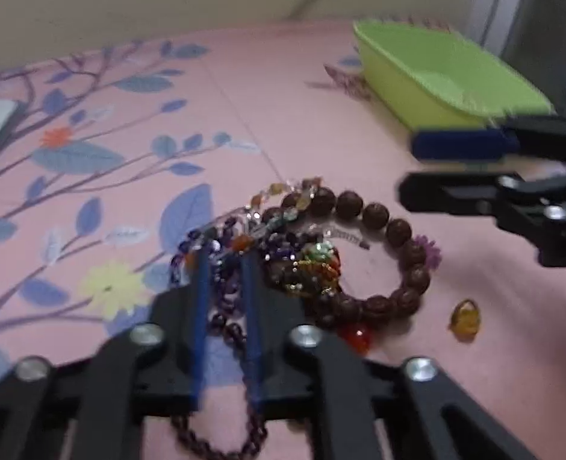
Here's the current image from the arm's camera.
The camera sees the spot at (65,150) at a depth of 0.221 meters.
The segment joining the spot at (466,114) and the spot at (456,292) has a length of 0.125 meters.
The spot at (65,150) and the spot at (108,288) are 0.119 meters apart.
